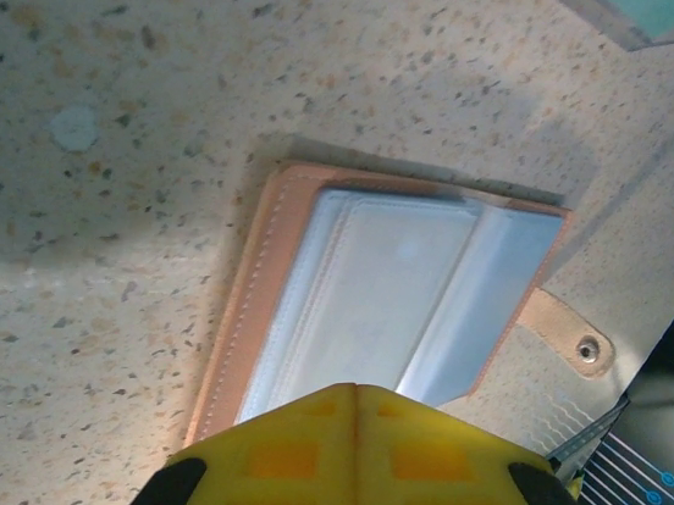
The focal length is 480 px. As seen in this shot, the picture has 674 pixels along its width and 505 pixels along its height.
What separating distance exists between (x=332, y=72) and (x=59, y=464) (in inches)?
4.44

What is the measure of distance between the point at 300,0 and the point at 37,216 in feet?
0.209

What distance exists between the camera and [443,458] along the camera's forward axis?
70 millimetres

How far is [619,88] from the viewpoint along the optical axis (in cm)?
18.9

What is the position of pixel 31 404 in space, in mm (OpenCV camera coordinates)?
(-65, 32, 104)

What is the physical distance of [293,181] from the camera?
106 millimetres

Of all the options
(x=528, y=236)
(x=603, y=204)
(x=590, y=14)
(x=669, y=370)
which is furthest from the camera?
(x=669, y=370)

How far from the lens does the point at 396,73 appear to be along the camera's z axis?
11.6cm

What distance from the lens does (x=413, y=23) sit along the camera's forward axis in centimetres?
11.1

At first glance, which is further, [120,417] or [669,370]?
[669,370]

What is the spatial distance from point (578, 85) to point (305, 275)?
0.127m

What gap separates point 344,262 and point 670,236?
349mm

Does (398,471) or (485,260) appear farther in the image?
(485,260)

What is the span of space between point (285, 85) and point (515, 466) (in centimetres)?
8.2

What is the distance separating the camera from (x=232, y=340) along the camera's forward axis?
0.399ft

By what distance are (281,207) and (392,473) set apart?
0.063m

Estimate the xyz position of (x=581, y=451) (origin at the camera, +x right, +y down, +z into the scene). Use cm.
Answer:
(31.8, 25.9, 61.3)

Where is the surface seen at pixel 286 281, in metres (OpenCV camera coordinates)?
(-0.012, 0.007, 0.118)

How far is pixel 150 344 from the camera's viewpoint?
0.114m

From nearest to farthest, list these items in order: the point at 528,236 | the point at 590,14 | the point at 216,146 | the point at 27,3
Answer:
1. the point at 27,3
2. the point at 216,146
3. the point at 590,14
4. the point at 528,236

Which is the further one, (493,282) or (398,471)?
(493,282)

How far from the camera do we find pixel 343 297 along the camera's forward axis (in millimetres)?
130

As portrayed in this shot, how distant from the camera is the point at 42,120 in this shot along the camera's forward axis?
0.077 meters
